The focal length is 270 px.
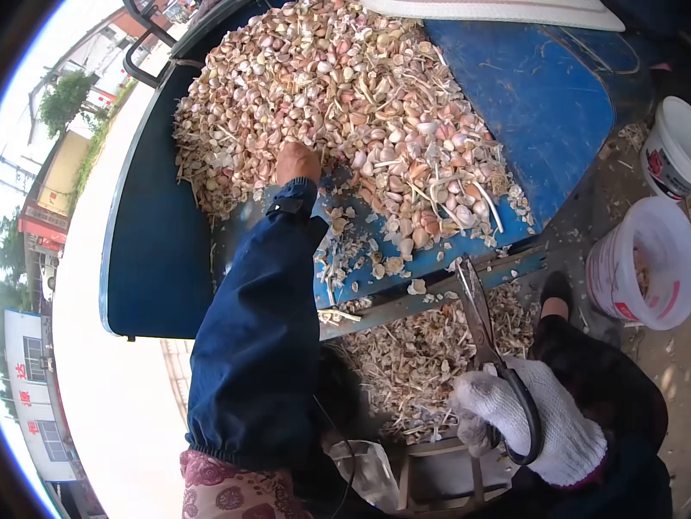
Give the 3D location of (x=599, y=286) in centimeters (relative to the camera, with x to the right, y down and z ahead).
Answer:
(59.1, 6.1, 40.3)

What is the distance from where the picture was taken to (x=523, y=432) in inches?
4.36

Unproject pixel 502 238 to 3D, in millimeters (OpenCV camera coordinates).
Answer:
(207, -29, 308)

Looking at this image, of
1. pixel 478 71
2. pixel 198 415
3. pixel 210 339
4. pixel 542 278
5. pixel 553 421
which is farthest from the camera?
pixel 542 278

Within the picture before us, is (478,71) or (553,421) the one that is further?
(478,71)

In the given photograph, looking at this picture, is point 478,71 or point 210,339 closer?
point 210,339

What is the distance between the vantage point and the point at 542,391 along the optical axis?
12.5 centimetres

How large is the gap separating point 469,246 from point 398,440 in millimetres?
629

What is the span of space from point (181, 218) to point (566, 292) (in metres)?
0.97

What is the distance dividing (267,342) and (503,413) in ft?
0.61

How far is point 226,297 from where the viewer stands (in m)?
0.23

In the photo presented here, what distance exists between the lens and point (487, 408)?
12.8cm

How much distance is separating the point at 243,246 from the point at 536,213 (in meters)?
0.37

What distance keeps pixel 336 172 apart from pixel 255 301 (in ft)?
0.97

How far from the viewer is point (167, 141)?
49.0 centimetres

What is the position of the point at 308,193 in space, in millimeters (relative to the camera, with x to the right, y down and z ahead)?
(-50, -88, 345)

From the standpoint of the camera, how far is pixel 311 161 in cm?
37.9

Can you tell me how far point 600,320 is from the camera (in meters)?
0.45

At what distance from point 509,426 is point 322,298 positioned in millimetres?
325

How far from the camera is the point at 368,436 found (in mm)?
680

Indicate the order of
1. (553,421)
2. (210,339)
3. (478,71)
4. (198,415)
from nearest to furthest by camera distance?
(553,421), (198,415), (210,339), (478,71)

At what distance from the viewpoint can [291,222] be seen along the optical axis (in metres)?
0.31

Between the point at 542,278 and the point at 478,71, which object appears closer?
the point at 478,71
